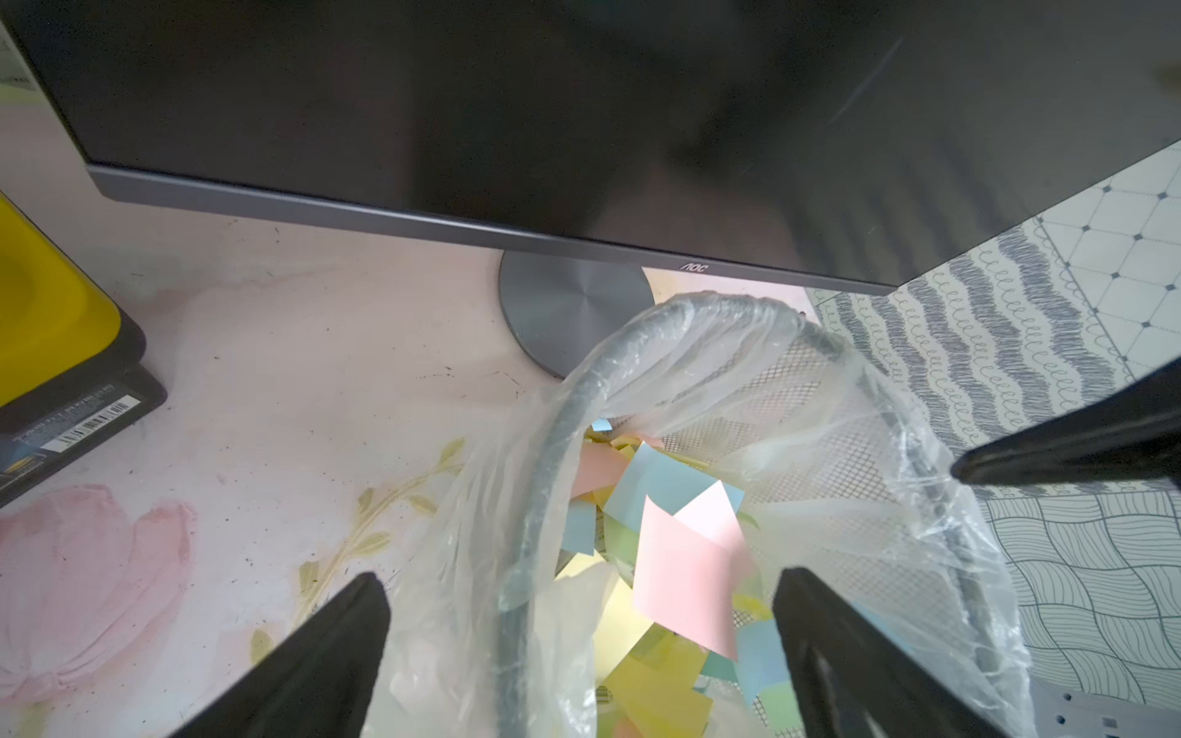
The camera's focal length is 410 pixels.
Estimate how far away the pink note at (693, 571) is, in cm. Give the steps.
Physical size ≈ 4.9 cm
Opposite edges: (665, 626), (710, 540)
Size in the image = √((710 − 665)² + (626 − 540)²) = 97 px
Distance from the camera = focal length × physical size ÷ size in the image = 410 × 4.9 ÷ 97 = 20.7 cm
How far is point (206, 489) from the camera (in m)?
0.286
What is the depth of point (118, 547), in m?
0.259
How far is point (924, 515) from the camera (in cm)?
20.5
